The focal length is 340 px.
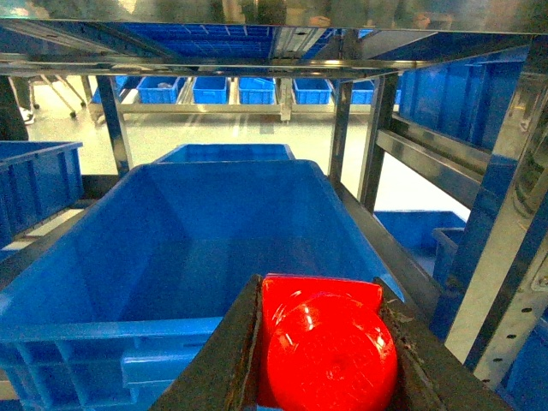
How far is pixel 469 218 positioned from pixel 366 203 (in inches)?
28.31

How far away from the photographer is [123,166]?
106.6 centimetres

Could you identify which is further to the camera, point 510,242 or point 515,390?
point 515,390

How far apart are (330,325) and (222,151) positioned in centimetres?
106.5

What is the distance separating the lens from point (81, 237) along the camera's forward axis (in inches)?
15.31

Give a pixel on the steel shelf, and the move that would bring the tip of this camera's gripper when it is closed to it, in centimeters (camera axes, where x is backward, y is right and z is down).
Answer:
[377,145], offset (-91.6, 28.2, -22.3)

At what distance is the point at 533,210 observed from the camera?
32.4 cm

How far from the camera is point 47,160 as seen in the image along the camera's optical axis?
0.915 metres

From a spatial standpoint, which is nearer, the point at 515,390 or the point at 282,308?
the point at 282,308

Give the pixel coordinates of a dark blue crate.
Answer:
(111, 330)

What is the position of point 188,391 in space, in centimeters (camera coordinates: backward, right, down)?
(-6.1, -1.6, 3.2)

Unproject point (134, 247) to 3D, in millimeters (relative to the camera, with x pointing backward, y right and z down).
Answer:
(-546, -229, 55)

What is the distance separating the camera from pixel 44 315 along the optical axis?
1.027 feet

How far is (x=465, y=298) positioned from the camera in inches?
15.02

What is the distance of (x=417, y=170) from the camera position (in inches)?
30.68

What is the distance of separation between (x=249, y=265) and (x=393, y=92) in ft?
2.174

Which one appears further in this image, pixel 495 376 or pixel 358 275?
pixel 495 376

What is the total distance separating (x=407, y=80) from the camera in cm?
98.7

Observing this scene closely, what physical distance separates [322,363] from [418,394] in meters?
0.018

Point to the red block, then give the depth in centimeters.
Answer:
(330, 351), 6.9 centimeters
